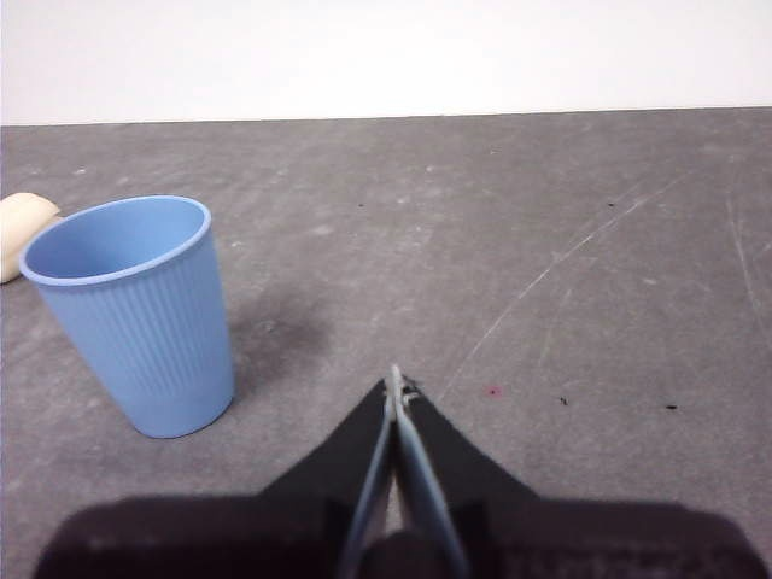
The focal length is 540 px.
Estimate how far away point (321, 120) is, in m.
0.744
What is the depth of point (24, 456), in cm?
28.1
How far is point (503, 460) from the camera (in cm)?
25.9
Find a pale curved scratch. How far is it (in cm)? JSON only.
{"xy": [671, 183], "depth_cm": 49.5}
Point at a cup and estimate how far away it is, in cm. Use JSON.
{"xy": [133, 306], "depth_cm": 23.4}
